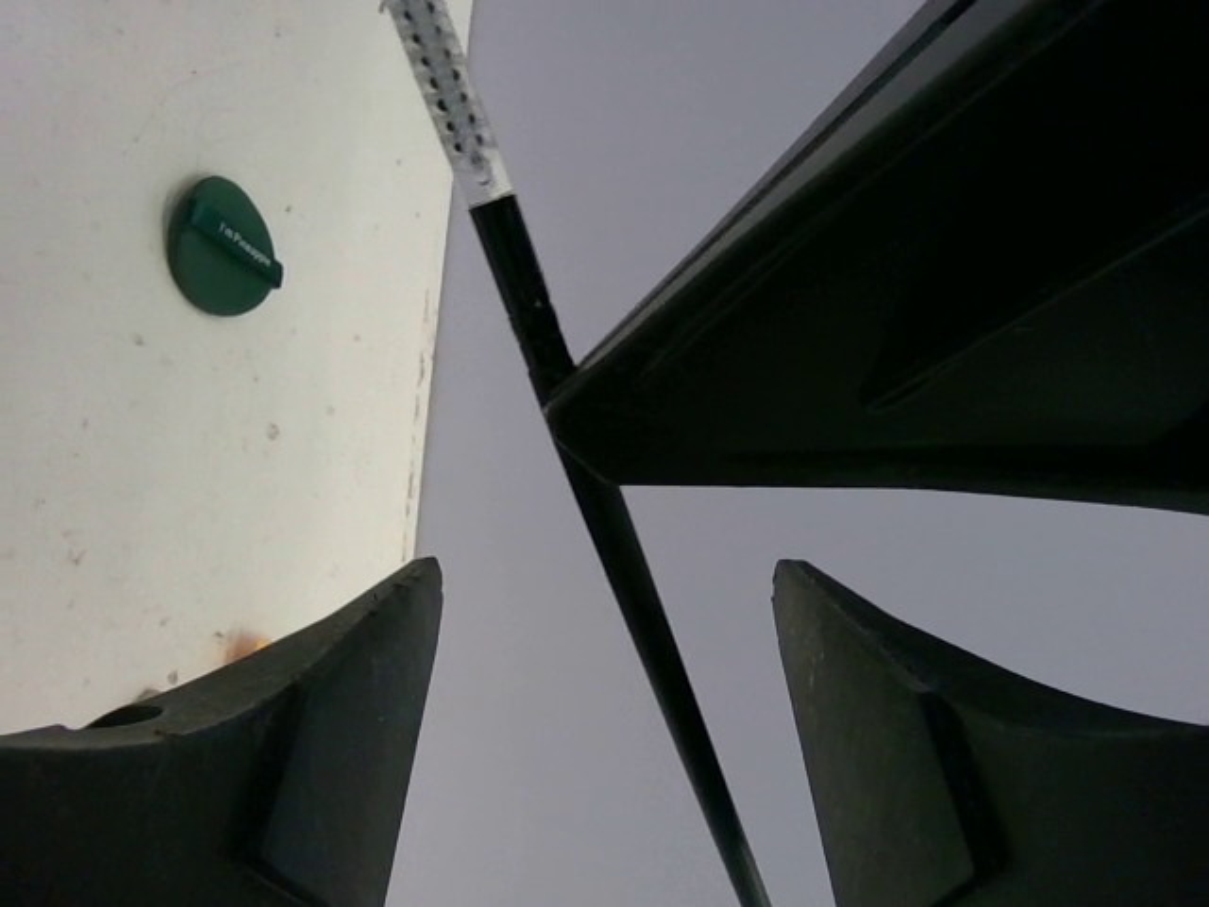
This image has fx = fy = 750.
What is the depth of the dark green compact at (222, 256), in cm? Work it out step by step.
Actual size ~ 4.9 cm
Endpoints: (184, 195), (254, 307)
Apparent size = sqrt((254 - 184)**2 + (307 - 195)**2) = 132 px
Depth = focal length * actual size / apparent size = 750 * 4.9 / 132 = 27.8 cm
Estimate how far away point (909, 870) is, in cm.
8.3
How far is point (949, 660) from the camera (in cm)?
9.0
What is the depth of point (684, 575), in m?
0.47
